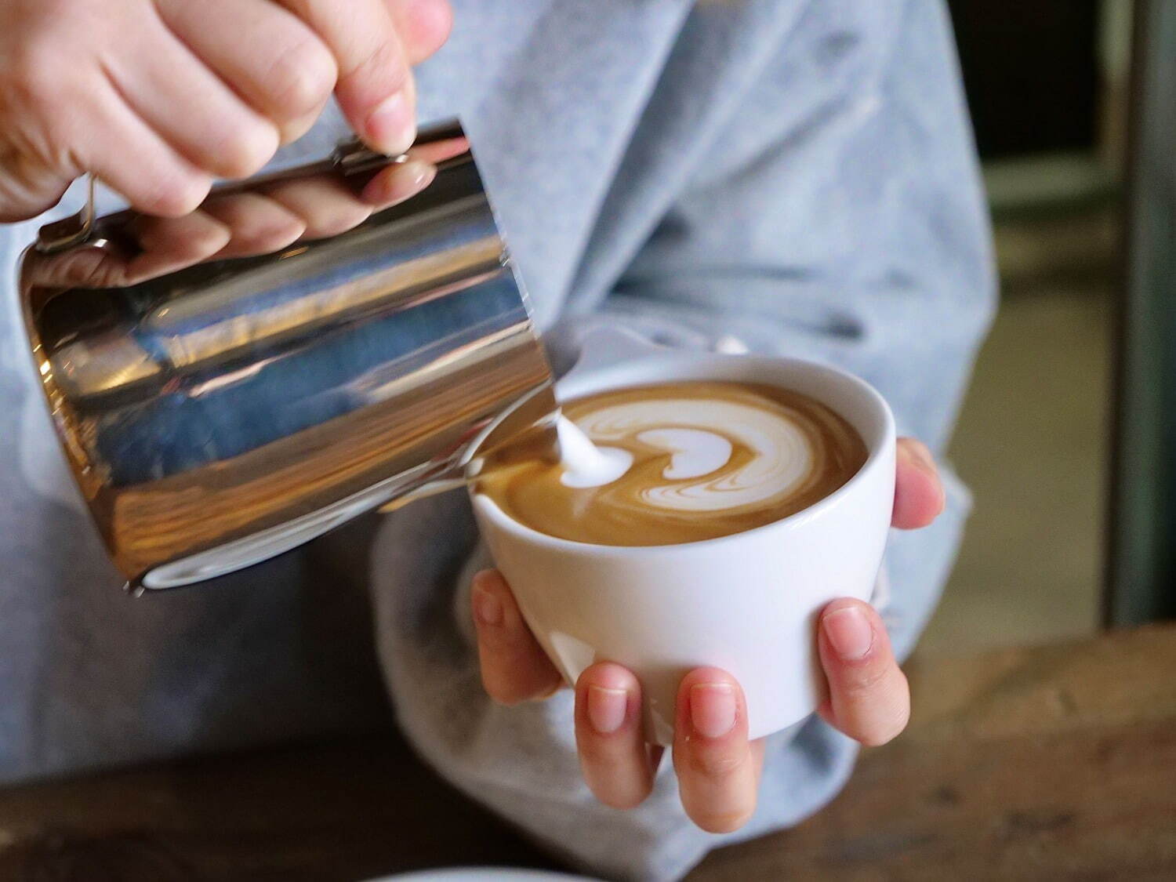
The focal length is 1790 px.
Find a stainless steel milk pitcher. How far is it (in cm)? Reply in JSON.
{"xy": [277, 366], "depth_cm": 40.3}
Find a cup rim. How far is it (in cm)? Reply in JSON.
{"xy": [729, 538], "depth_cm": 38.6}
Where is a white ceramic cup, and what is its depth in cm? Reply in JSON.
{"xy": [713, 575], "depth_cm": 38.7}
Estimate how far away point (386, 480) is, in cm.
42.0
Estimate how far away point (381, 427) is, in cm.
41.3
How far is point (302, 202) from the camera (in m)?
0.42
